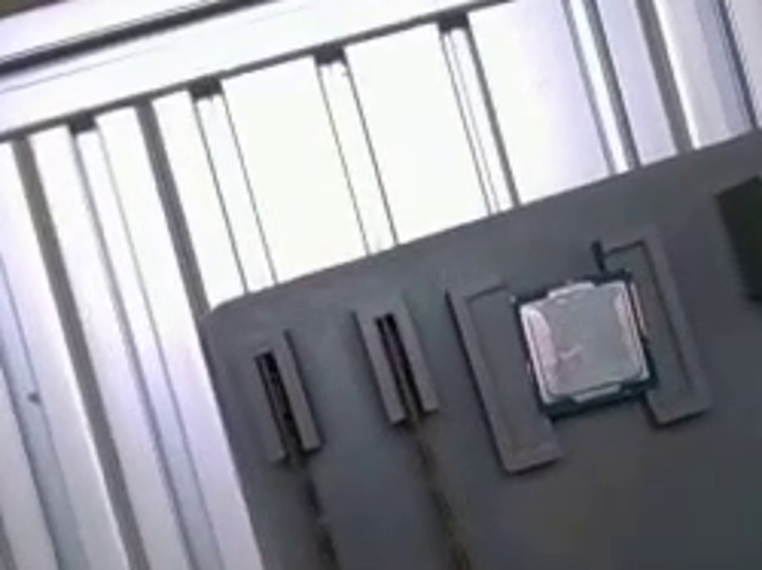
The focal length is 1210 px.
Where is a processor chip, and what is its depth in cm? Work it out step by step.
Position in the image: (586, 358)
Edge pixels: (570, 283), (601, 404)
Size in pixels = sqrt((601 - 570)**2 + (404 - 283)**2) = 125 px
Real size ~ 3.7 cm
Depth = focal length * real size / size in pixels = 1210 * 3.7 / 125 = 35.8 cm
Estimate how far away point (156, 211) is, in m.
0.369
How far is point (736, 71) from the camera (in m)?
0.370
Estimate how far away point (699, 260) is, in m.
0.364
